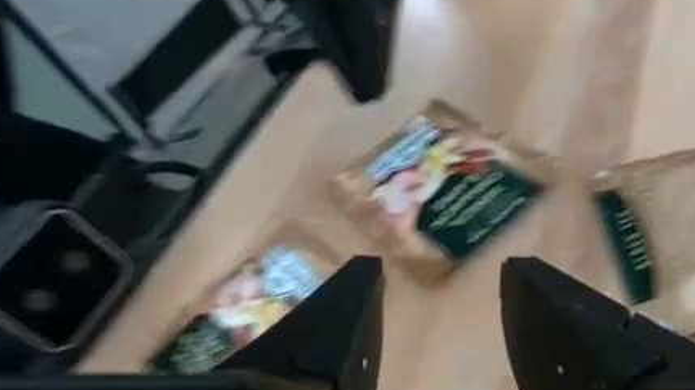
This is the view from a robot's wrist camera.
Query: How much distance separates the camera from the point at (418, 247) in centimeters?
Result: about 18.9 cm
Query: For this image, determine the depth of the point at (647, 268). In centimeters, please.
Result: about 14.7 cm
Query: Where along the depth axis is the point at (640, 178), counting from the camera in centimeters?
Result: about 16.7 cm
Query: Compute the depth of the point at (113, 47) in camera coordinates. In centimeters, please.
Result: about 195.1 cm
